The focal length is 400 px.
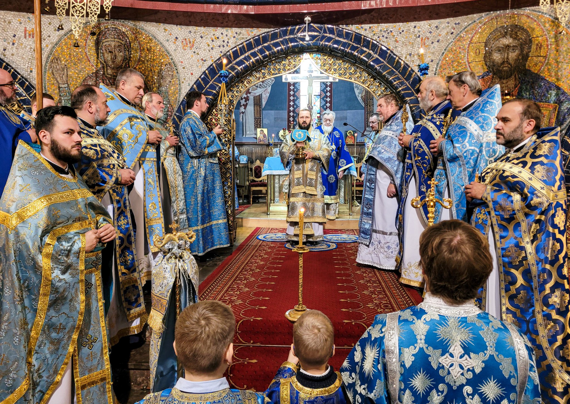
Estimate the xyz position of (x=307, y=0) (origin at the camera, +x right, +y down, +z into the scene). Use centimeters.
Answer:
(39, -340, 673)

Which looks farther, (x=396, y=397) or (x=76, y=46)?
(x=76, y=46)

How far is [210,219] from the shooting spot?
238 inches

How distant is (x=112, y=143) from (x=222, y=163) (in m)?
2.84

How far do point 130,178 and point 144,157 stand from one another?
1006mm

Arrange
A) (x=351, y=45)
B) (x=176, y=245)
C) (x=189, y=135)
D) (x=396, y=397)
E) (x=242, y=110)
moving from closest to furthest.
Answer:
(x=396, y=397) → (x=176, y=245) → (x=189, y=135) → (x=351, y=45) → (x=242, y=110)

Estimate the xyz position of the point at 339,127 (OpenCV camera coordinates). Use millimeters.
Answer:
(1935, -2621, 14047)

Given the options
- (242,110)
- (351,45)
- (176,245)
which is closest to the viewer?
(176,245)

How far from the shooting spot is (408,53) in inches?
267

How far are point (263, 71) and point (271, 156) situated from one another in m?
4.12

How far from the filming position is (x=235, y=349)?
3.31m

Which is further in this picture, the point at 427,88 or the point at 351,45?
the point at 351,45

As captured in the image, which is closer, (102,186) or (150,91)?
(102,186)

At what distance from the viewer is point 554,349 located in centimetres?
254

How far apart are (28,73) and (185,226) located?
401 cm

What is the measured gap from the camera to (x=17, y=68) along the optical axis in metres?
6.42

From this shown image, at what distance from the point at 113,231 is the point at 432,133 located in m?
3.15

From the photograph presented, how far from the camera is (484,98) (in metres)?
3.60

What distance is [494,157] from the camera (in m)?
3.57

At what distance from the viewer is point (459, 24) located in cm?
655

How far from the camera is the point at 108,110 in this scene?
11.9 feet

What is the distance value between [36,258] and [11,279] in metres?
0.16

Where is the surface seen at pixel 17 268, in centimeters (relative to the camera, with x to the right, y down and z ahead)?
(-148, 37, 221)
